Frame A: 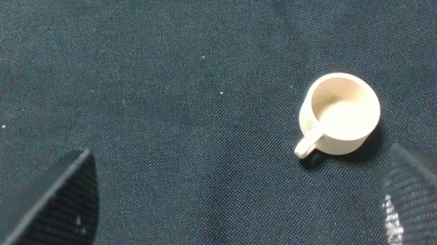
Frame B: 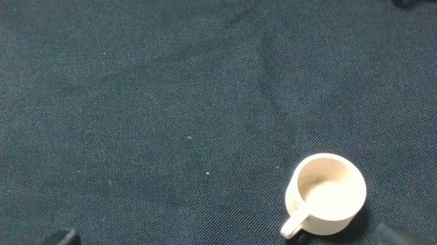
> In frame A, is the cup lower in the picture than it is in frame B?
no
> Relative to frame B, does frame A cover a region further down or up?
down
